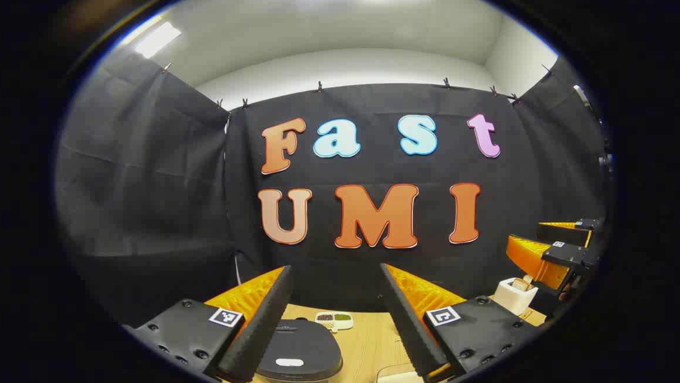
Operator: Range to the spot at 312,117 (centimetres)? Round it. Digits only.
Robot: 95
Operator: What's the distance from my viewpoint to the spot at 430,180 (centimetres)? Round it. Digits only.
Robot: 72
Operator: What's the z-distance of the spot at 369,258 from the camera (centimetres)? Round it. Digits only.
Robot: 74
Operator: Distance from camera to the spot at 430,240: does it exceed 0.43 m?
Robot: Yes
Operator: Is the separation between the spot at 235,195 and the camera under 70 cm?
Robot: No
